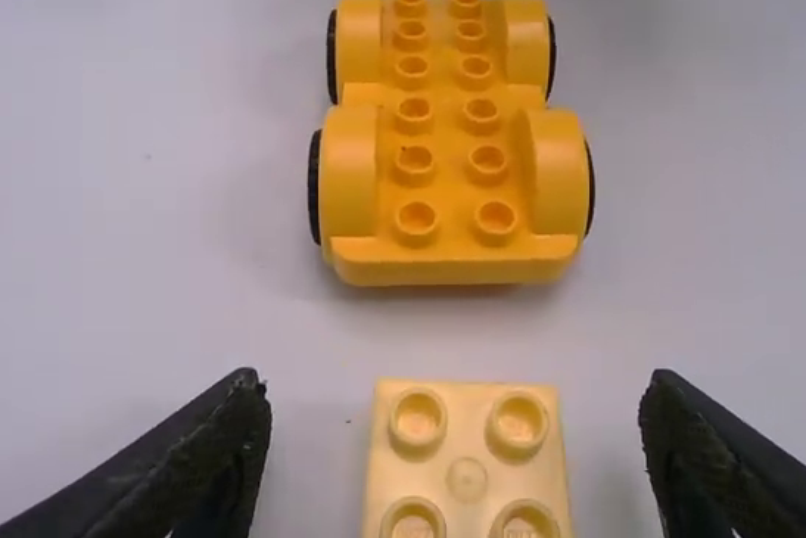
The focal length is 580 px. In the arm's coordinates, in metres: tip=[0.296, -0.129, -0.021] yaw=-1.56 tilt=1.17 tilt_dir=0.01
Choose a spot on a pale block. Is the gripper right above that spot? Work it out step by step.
Pale block: at (469, 462)
Going straight down, the gripper lands at: (451, 407)
Error right in the image ≈ 0.002 m
Error up in the image ≈ -0.009 m
Image right, in the arm's axes = (cos(yaw), sin(yaw)) = (cos(-1.56), sin(-1.56)) = (0.011, -1.000)
Image up, in the arm's axes = (-sin(yaw), cos(yaw)) = (1.000, 0.011)
Move = error right × image right + error up × image up = 0.002 × (0.011, -1.000) + (-0.009) × (1.000, 0.011) = (-0.009, -0.002) m
Goal = tip + move = (0.296, -0.129) + (-0.009, -0.002) = (0.287, -0.131) m
Length of the move = √((-0.009)² + (-0.002)²) = 0.009 m
Lined up (within 0.02 m)? 0.009 < 0.02, so yes
